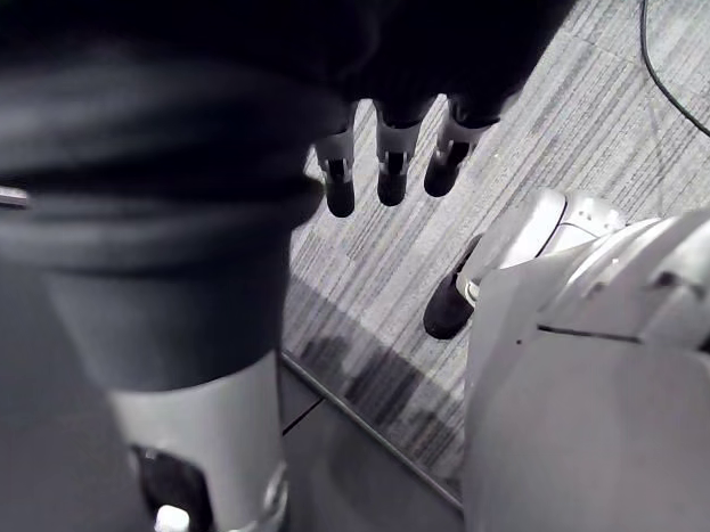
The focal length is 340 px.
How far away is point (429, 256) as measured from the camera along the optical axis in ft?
2.098

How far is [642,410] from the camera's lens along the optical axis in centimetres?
8.4

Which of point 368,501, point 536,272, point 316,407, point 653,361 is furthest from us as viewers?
point 316,407

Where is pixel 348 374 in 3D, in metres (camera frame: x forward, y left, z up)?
(0.666, 0.014, -0.212)

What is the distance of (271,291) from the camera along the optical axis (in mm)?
67

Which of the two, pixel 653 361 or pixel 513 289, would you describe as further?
pixel 513 289

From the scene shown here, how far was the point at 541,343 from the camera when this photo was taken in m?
0.132

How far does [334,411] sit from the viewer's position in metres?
0.402

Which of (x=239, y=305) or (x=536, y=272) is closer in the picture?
(x=239, y=305)

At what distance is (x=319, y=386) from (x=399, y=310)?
0.266 meters

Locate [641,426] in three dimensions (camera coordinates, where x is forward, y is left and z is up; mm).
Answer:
(83, -68, -39)

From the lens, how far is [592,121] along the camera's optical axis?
578 millimetres

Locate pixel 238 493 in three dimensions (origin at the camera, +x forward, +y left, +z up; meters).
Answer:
(0.075, 0.026, -0.051)

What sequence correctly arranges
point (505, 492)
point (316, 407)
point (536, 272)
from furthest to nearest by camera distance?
point (316, 407) > point (536, 272) > point (505, 492)

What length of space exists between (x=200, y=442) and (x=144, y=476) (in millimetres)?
17

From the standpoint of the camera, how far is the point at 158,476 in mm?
68

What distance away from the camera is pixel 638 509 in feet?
0.244

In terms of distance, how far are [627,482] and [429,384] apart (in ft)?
1.889

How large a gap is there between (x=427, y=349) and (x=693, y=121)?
21.58 inches

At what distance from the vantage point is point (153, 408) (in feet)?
0.206

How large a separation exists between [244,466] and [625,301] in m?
0.114

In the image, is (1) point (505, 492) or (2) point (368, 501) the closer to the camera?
(1) point (505, 492)

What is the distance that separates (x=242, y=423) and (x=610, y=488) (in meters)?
0.088
